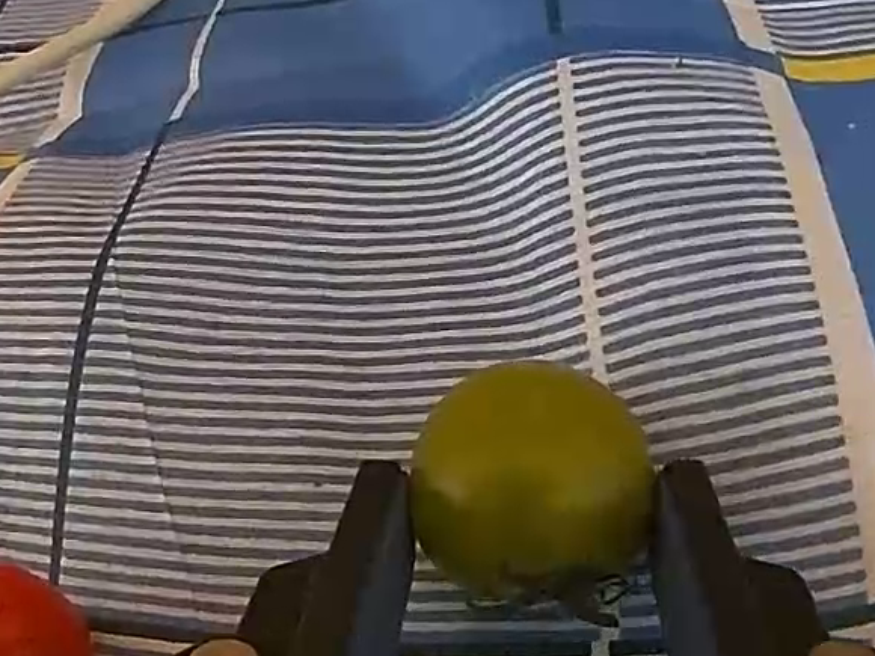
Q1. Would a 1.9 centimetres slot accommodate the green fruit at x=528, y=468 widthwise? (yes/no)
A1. no

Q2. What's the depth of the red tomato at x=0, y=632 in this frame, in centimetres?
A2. 10.7 centimetres

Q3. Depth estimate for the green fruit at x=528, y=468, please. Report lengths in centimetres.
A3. 10.8 centimetres

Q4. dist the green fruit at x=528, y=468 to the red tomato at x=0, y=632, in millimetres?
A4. 79 millimetres

